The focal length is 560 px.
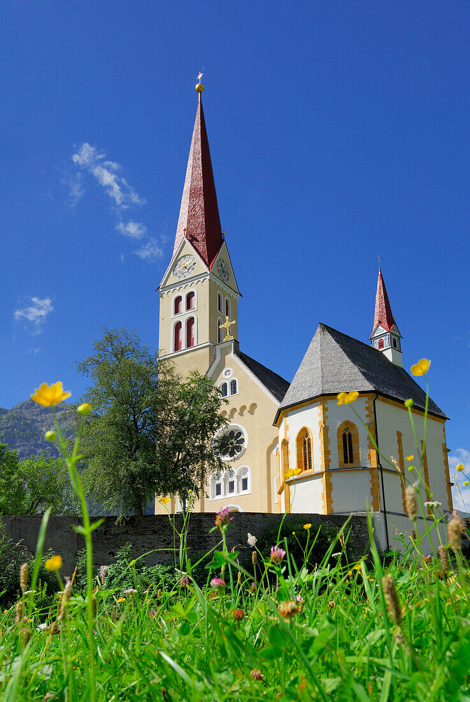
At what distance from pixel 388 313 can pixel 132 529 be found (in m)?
28.4

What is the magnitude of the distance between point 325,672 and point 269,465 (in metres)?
32.5

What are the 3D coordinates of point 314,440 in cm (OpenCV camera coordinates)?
(354, 395, 2484)

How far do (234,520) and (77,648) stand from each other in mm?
16103

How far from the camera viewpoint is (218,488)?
36.0 meters

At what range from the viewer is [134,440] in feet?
75.3

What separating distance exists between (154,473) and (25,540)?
285 inches

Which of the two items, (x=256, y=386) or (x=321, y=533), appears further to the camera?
(x=256, y=386)

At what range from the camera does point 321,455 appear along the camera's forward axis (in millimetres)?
24078

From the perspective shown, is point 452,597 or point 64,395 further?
point 452,597

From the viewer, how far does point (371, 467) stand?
75.8ft

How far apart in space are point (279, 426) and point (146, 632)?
26232mm

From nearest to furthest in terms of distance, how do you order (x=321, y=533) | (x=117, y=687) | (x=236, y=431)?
(x=117, y=687) → (x=321, y=533) → (x=236, y=431)

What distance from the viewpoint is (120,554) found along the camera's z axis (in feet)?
52.7

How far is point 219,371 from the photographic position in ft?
130

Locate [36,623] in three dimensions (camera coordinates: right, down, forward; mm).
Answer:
(-1810, 2480, 5086)

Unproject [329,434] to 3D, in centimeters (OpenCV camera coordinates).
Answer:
(412, 363, 2441)

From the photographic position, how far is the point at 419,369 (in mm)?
2135

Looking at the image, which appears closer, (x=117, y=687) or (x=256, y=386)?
(x=117, y=687)

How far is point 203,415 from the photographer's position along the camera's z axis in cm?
2512

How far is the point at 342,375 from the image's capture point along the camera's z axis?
85.4 ft

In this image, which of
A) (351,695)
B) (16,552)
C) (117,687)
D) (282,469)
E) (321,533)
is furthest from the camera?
(282,469)

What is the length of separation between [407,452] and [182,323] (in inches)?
935
